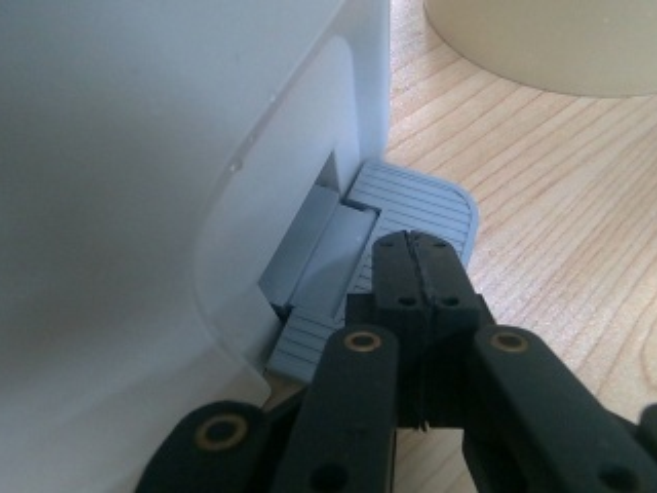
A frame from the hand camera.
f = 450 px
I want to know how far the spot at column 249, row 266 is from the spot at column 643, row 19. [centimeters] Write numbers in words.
thirteen centimetres
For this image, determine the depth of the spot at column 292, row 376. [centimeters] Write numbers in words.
ten centimetres
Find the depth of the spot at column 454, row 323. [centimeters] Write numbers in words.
eight centimetres
